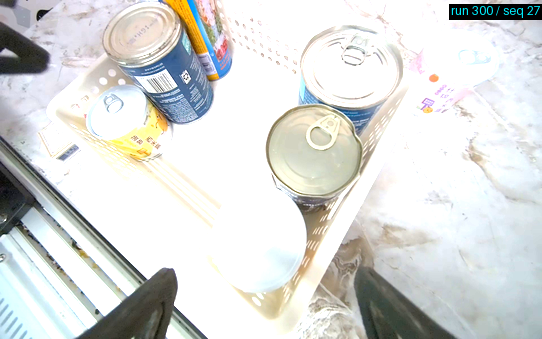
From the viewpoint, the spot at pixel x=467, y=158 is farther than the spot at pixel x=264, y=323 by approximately 105 millimetres.
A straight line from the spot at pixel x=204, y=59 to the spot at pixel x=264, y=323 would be 298 millimetres long.
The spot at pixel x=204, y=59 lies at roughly 275 millimetres from the camera.
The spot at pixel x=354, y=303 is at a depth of 203 millimetres.
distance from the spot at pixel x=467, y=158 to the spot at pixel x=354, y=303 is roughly 220 millimetres
